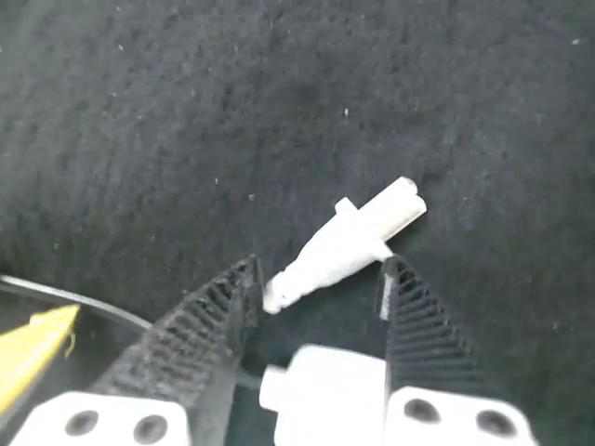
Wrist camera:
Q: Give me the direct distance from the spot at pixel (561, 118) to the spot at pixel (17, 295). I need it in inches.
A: about 7.0 inches
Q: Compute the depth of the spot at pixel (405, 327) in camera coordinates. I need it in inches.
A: about 3.8 inches
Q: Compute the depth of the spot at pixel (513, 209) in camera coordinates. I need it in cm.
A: about 11.9 centimetres
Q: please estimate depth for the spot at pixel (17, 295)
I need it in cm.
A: about 14.4 centimetres
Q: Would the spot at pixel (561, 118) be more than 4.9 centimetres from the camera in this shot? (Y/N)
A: Y
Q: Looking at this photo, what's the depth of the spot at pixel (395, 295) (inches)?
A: about 4.3 inches
